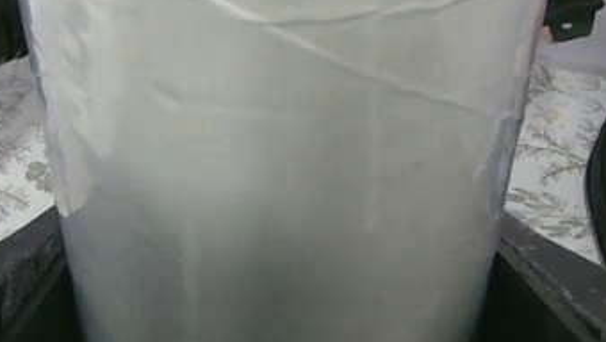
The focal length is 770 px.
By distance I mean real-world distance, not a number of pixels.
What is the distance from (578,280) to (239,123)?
1.85 inches

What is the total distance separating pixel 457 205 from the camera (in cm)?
8.9

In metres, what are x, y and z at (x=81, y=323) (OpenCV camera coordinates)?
(-0.031, 0.021, 0.108)

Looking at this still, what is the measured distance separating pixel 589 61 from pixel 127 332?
557 millimetres

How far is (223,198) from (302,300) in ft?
0.052

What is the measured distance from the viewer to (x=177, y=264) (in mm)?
86

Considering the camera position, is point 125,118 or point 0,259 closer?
point 125,118

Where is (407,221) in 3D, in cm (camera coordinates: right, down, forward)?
(1.1, 0.5, 8.5)

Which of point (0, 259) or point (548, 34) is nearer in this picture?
point (0, 259)

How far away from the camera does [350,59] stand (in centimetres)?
7.2

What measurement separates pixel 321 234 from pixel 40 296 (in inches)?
1.59

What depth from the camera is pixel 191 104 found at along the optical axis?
0.074 meters

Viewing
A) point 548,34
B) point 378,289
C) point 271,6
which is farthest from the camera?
point 548,34

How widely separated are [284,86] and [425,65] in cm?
1.4

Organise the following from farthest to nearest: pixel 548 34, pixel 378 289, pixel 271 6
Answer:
pixel 548 34 > pixel 378 289 > pixel 271 6

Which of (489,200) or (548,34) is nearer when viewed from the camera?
(489,200)

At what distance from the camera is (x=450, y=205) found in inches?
3.45

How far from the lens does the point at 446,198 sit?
0.087 metres

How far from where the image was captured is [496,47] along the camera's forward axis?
79 millimetres

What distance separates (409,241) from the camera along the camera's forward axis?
87 millimetres

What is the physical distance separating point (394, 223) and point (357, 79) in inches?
0.75

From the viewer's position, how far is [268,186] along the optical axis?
79mm

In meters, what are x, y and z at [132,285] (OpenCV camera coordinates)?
(-0.020, 0.013, 0.091)
